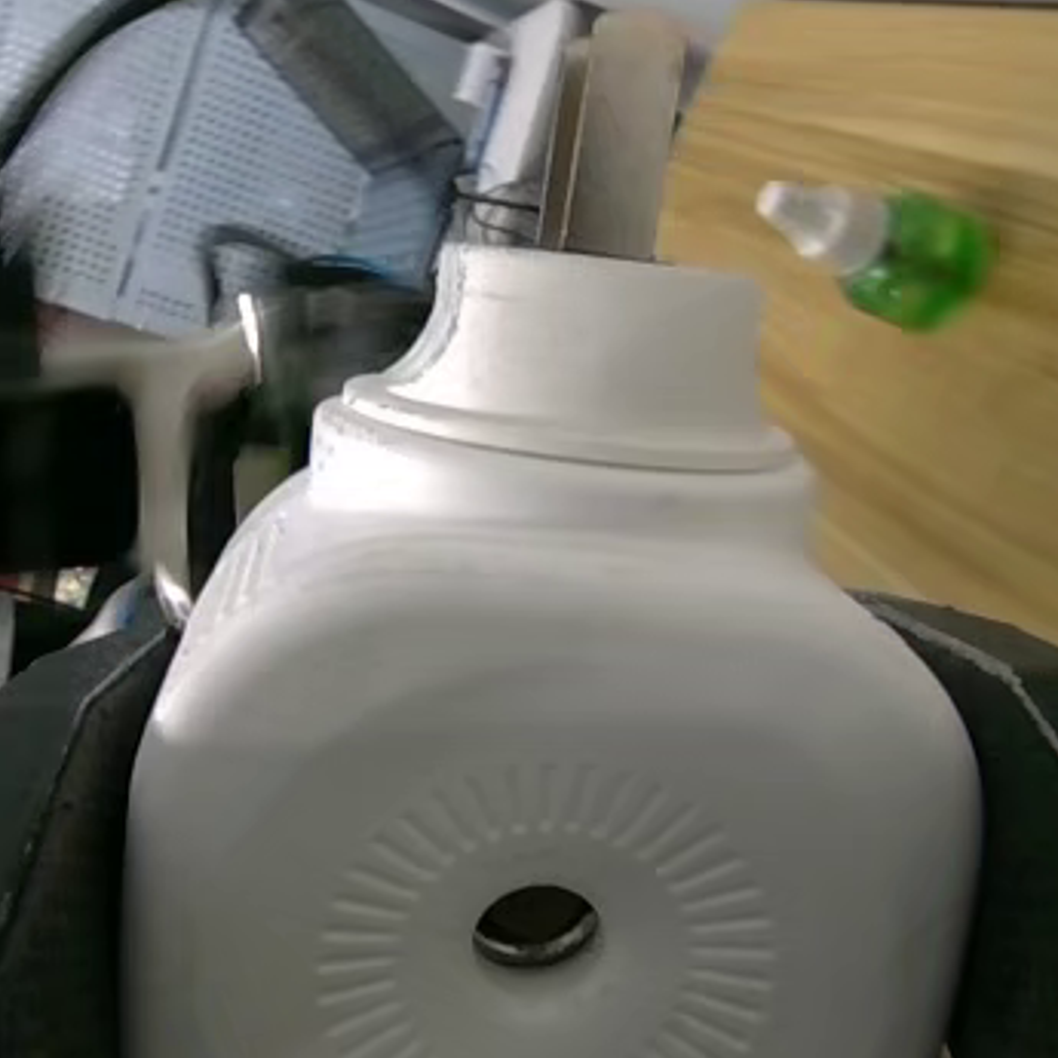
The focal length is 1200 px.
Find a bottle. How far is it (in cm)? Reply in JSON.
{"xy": [906, 249], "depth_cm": 41.9}
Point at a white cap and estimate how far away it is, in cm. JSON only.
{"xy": [835, 225], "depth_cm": 41.4}
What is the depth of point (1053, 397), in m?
0.373
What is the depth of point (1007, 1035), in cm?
7.6
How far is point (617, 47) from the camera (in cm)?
8.3
